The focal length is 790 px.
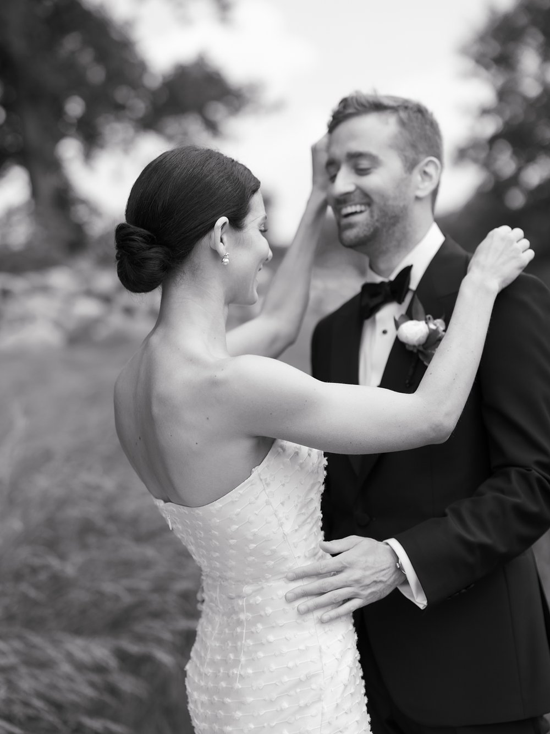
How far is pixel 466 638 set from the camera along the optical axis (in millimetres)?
2500

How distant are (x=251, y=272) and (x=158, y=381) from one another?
0.44 m

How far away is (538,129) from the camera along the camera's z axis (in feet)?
90.6

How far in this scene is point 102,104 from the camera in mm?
18312

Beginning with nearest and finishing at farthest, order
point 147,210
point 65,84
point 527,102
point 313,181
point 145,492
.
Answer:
1. point 147,210
2. point 313,181
3. point 145,492
4. point 65,84
5. point 527,102

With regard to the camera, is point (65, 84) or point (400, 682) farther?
point (65, 84)

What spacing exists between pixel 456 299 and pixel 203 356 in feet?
2.98

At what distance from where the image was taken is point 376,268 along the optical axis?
314cm

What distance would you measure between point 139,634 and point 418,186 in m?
2.88

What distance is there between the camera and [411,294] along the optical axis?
289 centimetres

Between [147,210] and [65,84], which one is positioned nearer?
[147,210]

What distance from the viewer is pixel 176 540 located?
512cm

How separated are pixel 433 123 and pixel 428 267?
30.4 inches

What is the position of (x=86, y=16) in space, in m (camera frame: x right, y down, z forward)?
(-4.12, -7.64, 17.17)

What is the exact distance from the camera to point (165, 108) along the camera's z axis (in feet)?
60.3

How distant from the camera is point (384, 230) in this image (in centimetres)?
299

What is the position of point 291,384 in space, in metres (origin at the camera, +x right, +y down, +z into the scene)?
(0.04, 0.05, 2.09)

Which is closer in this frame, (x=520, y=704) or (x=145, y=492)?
(x=520, y=704)

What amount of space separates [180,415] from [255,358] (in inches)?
10.3

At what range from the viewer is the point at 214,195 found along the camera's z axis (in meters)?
2.27

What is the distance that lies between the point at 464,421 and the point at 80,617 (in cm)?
266

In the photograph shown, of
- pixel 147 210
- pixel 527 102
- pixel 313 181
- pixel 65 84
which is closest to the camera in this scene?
pixel 147 210

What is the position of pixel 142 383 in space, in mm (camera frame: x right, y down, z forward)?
(-393, 50, 2326)
